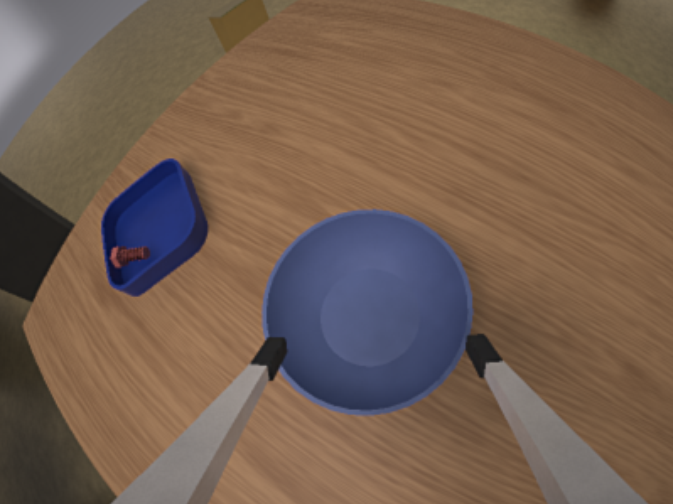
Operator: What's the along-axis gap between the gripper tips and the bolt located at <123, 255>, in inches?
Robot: 4.7 inches
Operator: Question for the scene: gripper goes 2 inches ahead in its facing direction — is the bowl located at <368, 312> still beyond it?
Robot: yep
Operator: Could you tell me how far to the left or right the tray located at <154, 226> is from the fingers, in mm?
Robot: left: 211 millimetres
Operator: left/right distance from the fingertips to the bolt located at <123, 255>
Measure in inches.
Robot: left: 9.1 inches
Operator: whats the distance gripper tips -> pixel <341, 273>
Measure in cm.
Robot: 10.5 centimetres
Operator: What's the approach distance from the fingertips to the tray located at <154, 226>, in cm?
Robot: 14.9 centimetres
